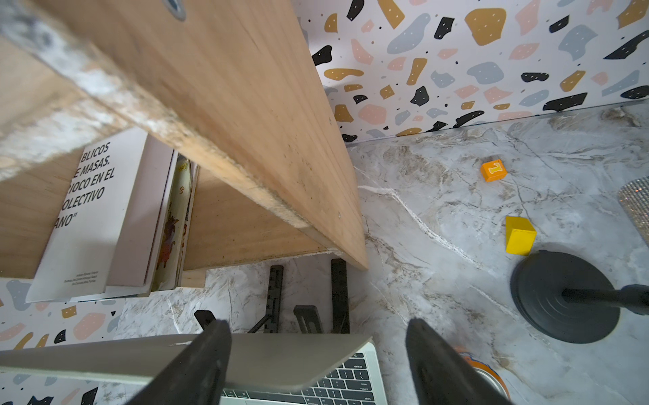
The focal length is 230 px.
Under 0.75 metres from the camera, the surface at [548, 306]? Yep.
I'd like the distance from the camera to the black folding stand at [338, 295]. Approximately 0.419 metres.
